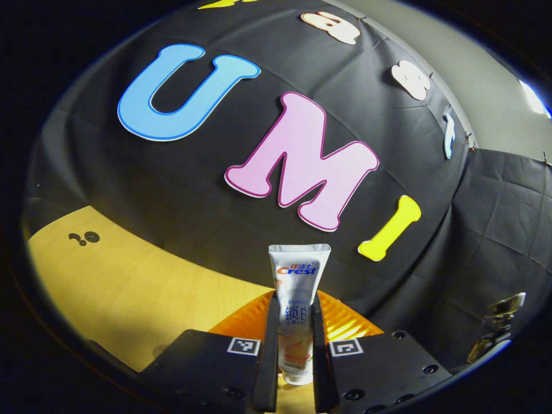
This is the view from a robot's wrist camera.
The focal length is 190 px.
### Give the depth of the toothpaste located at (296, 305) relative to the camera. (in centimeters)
I'd estimate 10.6 centimeters.

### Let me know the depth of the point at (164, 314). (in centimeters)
Maybe 27.1 centimeters.

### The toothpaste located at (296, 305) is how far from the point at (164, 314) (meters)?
Straight line: 0.354 meters.

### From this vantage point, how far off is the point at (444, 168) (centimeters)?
It's roughly 59.8 centimeters from the lens.

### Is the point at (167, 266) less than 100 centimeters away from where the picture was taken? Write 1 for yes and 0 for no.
1

